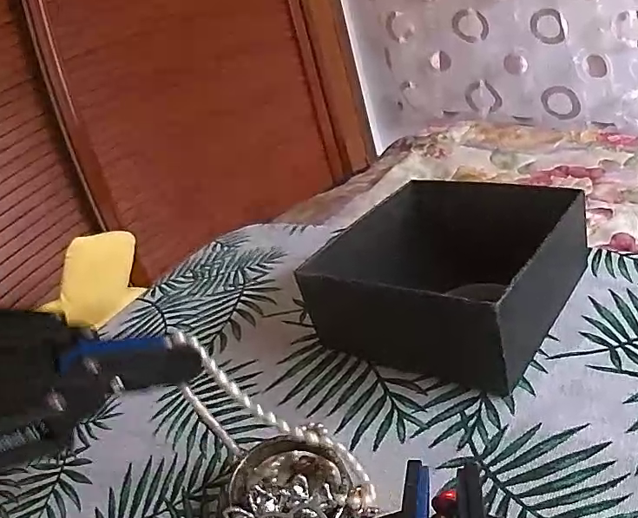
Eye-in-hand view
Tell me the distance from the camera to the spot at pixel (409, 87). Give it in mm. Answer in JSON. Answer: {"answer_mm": 2319}
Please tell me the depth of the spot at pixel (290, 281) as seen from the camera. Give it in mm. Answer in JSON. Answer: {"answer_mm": 429}
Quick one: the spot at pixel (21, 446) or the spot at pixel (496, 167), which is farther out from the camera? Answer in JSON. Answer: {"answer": "spot at pixel (496, 167)"}
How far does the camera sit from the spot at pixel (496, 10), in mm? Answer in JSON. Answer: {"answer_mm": 1911}
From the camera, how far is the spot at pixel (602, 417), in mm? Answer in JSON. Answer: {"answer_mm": 209}
